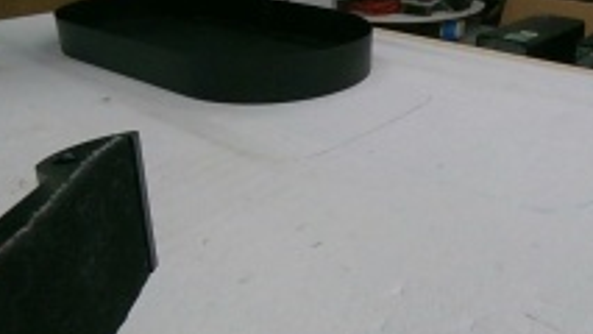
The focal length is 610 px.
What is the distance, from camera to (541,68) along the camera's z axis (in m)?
0.430

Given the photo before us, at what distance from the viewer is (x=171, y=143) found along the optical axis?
13.27 inches

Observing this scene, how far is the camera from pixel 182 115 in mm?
374

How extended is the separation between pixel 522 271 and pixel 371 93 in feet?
0.672

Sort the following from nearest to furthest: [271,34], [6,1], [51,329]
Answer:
[51,329] → [271,34] → [6,1]

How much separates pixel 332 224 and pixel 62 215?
18.5cm

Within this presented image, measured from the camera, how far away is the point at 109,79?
445 millimetres

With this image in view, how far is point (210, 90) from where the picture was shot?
0.390 metres

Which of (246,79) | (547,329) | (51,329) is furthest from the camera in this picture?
(246,79)

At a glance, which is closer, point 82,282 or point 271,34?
point 82,282

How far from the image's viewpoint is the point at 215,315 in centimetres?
20.6

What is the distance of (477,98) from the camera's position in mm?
376

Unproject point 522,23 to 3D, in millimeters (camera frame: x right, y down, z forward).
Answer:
(713, -453, 1820)

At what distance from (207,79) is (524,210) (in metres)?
0.217

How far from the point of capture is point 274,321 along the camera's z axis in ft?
0.660

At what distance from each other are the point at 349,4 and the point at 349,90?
296.5 centimetres

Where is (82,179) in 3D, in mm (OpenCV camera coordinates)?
(-26, 1, 78)

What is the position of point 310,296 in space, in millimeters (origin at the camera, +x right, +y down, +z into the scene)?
(5, 44, 211)

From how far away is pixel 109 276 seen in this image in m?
0.084

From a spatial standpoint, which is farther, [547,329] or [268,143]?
[268,143]

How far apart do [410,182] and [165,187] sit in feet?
0.373

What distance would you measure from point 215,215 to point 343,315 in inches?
3.36

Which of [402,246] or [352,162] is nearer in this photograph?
[402,246]
